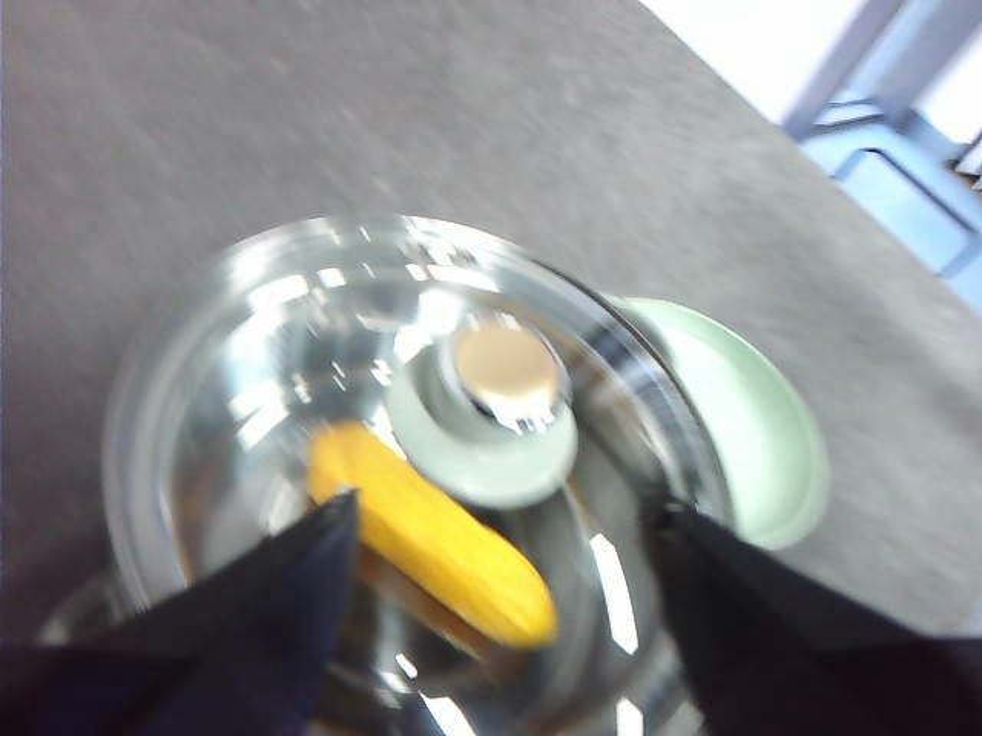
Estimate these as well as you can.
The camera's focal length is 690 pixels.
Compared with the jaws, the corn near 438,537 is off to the left.
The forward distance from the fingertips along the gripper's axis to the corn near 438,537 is 77 mm.
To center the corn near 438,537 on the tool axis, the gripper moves 21 mm left and 58 mm down.
